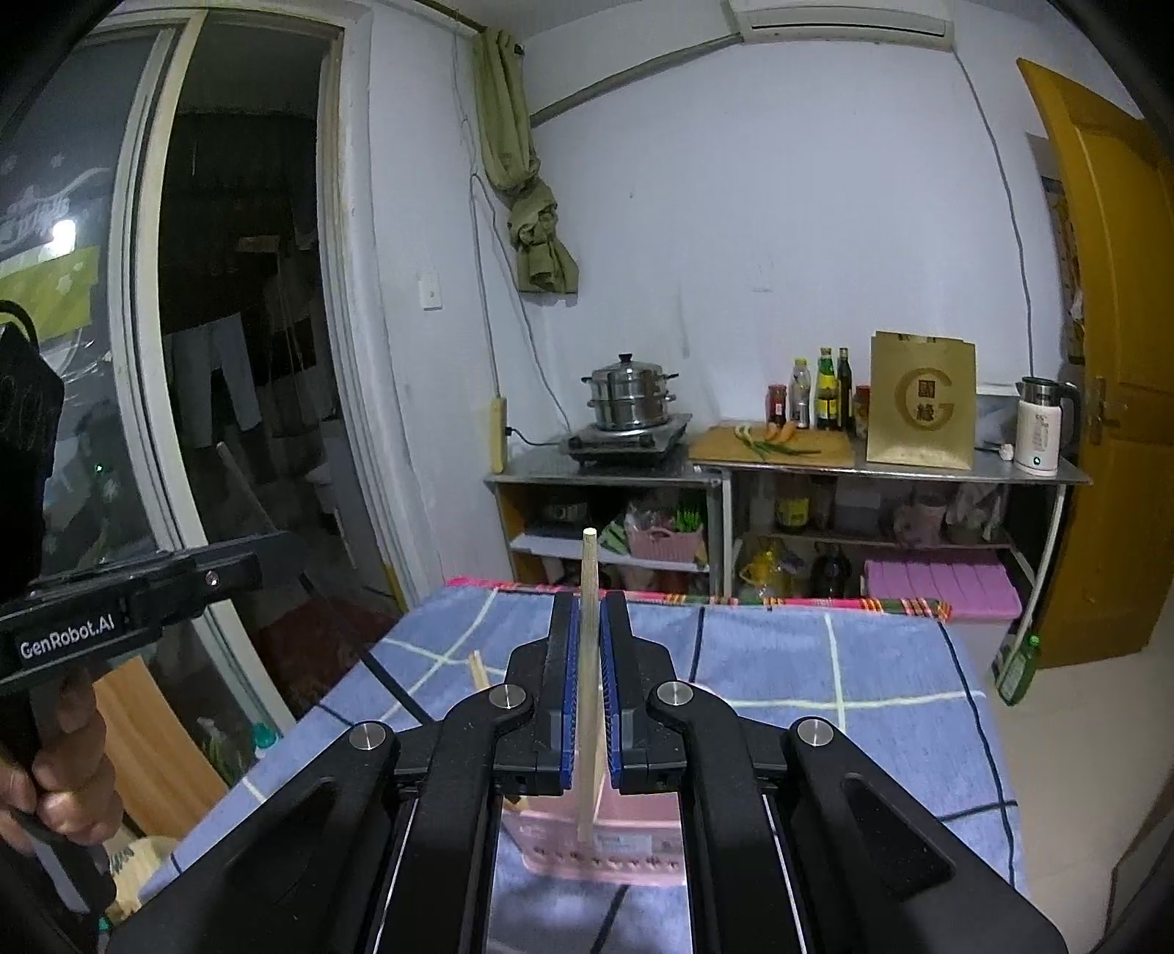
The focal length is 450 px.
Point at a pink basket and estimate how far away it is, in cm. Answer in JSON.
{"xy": [662, 544], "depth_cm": 126.6}
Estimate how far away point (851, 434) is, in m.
1.176
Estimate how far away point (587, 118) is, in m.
1.278
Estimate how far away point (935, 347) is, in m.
0.754
